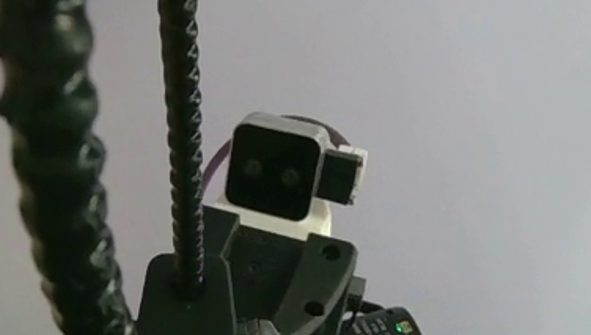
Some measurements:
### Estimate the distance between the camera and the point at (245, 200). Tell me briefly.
Close to 31.5 centimetres.

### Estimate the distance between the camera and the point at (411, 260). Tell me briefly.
Close to 78.4 centimetres.

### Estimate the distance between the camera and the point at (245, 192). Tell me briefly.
Close to 31.4 centimetres.

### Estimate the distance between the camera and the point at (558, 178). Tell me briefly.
Close to 79.7 centimetres.

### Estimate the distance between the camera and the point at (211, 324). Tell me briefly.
Close to 12.6 centimetres.

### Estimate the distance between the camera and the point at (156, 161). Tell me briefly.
Close to 74.1 centimetres.

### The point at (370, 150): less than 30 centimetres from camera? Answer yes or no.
no

